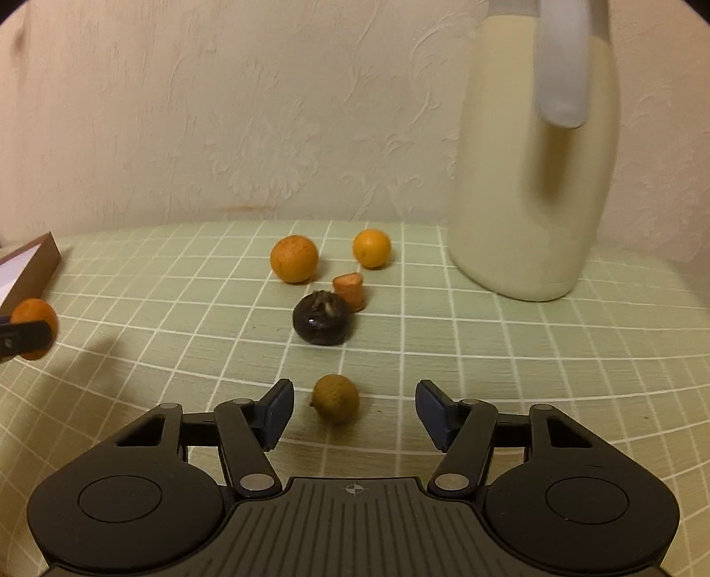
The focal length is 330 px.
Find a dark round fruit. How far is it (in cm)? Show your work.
Pixel: (321, 315)
Endpoints: (293, 314), (350, 321)
Size in the image = sqrt((350 - 293)^2 + (321 - 314)^2) = 57 px
Physical size ≈ 3.7 cm
Depth = focal length * physical size / size in the image = 330 * 3.7 / 57 = 21.4 cm
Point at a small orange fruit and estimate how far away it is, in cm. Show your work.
Pixel: (294, 255)
Endpoints: (270, 259), (318, 259)
Size in the image = 318 - 270 = 48 px
Physical size ≈ 3.8 cm
Depth = focal length * physical size / size in the image = 330 * 3.8 / 48 = 26.1 cm
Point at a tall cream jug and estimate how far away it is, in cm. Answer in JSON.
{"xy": [538, 137], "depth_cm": 15.9}
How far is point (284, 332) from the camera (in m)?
0.224
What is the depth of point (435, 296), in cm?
24.9
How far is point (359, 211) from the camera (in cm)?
35.7
